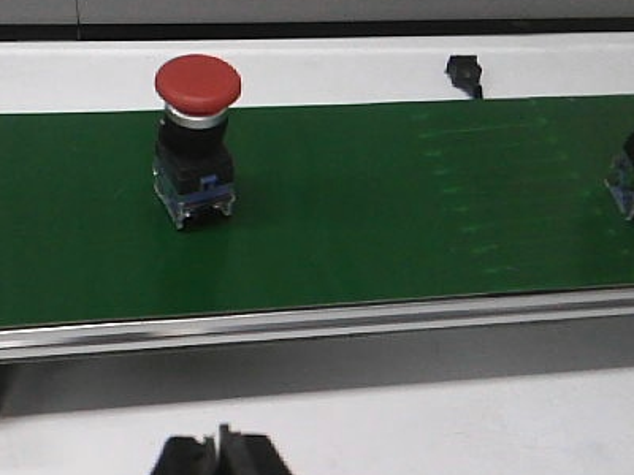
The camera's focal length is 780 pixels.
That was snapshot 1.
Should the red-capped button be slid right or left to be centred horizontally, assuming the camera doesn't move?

right

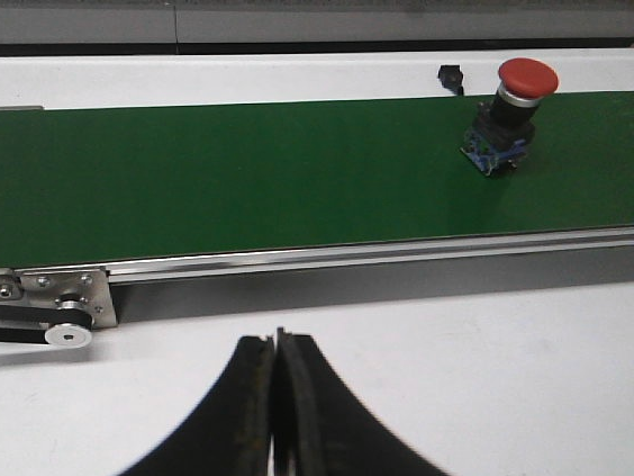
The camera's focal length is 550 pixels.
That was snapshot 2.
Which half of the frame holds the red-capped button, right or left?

right

